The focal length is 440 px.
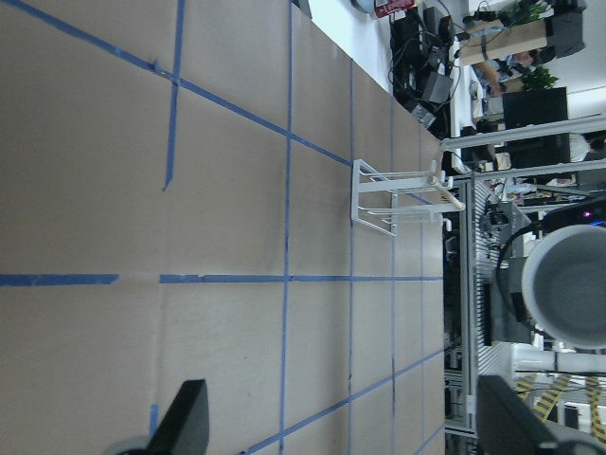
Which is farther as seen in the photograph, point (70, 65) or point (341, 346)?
point (341, 346)

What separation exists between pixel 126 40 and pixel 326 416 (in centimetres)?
68.9

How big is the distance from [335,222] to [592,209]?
49.6 cm

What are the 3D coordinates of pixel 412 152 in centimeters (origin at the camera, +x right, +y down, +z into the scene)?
(31.6, -22.5, 131.8)

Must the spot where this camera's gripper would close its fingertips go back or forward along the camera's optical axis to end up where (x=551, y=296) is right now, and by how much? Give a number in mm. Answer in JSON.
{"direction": "forward", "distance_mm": 237}

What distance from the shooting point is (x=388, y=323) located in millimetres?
1064

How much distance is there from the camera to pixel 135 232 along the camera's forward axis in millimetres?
471

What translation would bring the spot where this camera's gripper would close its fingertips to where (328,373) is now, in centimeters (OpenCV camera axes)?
(2.8, 21.7, 66.5)

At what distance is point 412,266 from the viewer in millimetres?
1263

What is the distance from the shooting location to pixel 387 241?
3.643 feet

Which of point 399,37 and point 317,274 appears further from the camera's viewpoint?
point 399,37

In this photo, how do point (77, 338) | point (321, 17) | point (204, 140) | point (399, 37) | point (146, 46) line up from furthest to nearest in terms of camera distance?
point (399, 37)
point (321, 17)
point (204, 140)
point (146, 46)
point (77, 338)

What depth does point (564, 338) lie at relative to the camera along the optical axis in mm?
375

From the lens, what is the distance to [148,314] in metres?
0.481

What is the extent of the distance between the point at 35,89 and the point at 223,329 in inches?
13.78

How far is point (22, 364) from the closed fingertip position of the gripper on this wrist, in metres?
0.333

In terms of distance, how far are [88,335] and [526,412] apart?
0.409 metres

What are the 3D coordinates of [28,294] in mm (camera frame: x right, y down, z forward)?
(-240, 58, 376)

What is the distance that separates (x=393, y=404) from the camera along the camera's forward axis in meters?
1.057

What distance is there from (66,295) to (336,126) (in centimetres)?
62.6

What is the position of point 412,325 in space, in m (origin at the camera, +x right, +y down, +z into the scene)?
(0.286, 0.269, 1.193)

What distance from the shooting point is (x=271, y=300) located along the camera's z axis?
67.9cm

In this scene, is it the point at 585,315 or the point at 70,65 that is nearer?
the point at 585,315

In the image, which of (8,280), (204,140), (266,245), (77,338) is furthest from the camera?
(266,245)

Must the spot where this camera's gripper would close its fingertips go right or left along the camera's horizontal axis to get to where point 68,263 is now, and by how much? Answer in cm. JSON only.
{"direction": "left", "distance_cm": 23.4}

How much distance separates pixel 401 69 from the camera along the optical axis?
143.2cm

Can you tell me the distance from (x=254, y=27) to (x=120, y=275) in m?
0.429
